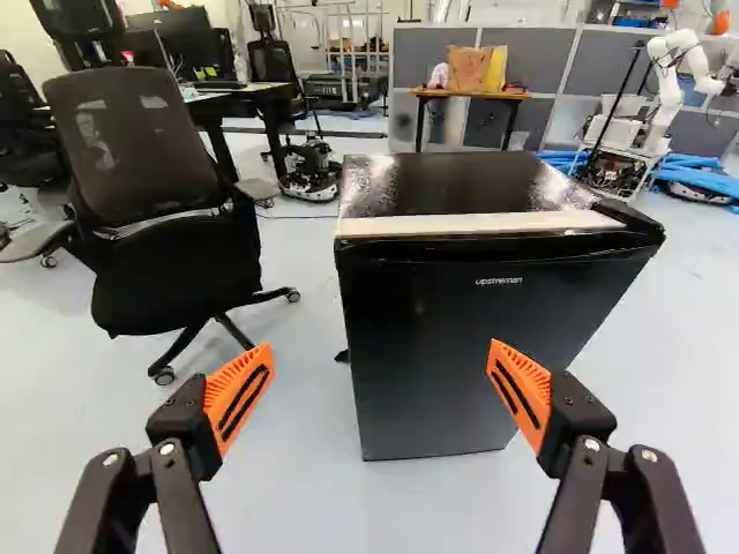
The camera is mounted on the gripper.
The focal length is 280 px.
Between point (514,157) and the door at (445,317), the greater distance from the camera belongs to point (514,157).
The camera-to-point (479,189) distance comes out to 482 mm.
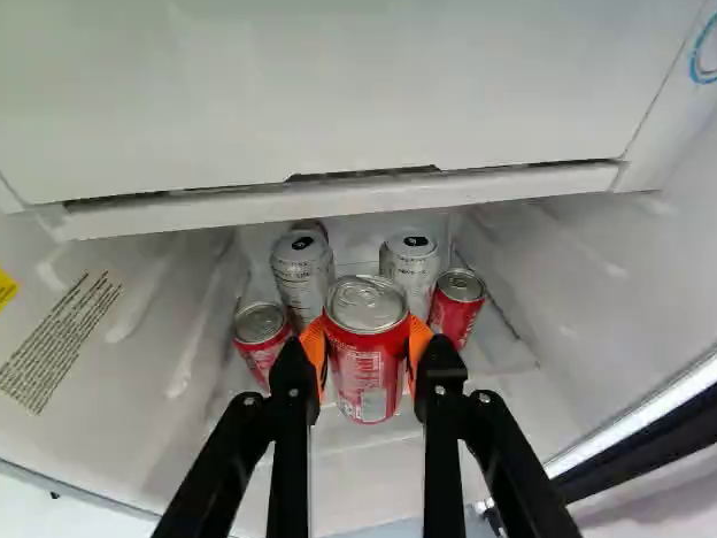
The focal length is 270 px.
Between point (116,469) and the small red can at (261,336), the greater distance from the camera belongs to the small red can at (261,336).
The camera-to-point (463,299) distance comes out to 288 mm.
